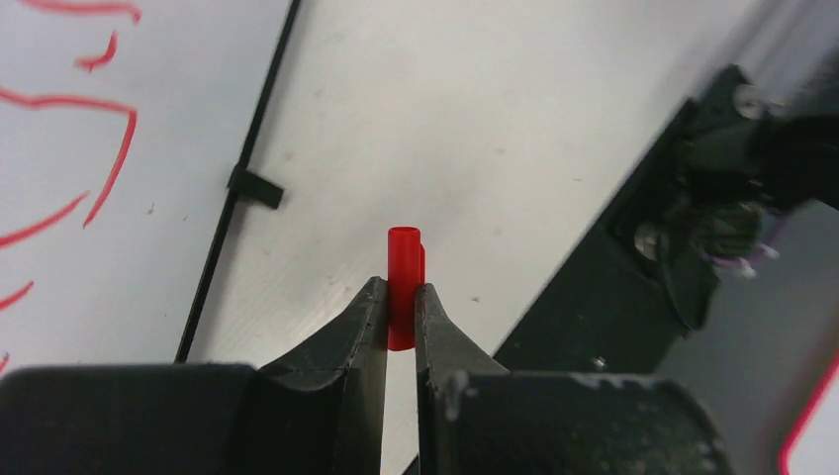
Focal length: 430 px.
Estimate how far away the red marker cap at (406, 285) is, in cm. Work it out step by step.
Physical size ≈ 3.9 cm
Edges: (406, 227), (406, 348)
Size in the image = 348 − 227 = 121 px
Distance = focal length × physical size ÷ size in the image = 430 × 3.9 ÷ 121 = 13.9 cm
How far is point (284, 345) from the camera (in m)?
0.260
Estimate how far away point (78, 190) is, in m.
0.173
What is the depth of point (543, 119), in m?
0.316
